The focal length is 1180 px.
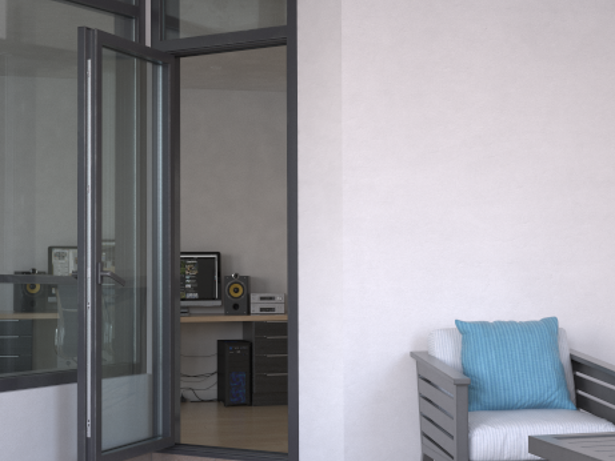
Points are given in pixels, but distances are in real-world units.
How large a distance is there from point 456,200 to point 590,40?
42.4 inches

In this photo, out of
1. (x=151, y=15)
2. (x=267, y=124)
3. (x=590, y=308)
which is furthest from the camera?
(x=267, y=124)

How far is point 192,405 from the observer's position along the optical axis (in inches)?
388

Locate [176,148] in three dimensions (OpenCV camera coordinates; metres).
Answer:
(-0.69, -0.43, 6.27)

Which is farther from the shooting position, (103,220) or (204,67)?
(204,67)

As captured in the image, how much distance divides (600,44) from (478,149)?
2.80 ft

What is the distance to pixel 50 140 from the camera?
18.5ft

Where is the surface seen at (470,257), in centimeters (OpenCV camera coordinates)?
(79, 13, 569)

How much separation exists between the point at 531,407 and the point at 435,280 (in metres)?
0.80

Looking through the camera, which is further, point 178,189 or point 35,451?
point 178,189

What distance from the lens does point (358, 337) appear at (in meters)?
5.55

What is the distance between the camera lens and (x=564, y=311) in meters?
5.79

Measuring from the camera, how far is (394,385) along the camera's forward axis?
5.59m

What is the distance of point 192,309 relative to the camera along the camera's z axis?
10.2 meters

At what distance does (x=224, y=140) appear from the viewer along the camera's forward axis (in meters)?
10.3

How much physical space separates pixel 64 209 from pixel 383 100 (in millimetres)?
1615

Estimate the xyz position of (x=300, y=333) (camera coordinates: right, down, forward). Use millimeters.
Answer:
(-31, 495, 5666)

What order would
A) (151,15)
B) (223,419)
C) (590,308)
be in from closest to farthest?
(590,308)
(151,15)
(223,419)

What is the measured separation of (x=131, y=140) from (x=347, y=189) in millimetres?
1098

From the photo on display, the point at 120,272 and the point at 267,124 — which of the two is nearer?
the point at 120,272

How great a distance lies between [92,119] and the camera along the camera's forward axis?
17.8 ft

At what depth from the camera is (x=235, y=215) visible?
33.9 ft

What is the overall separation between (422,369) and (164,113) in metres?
1.88
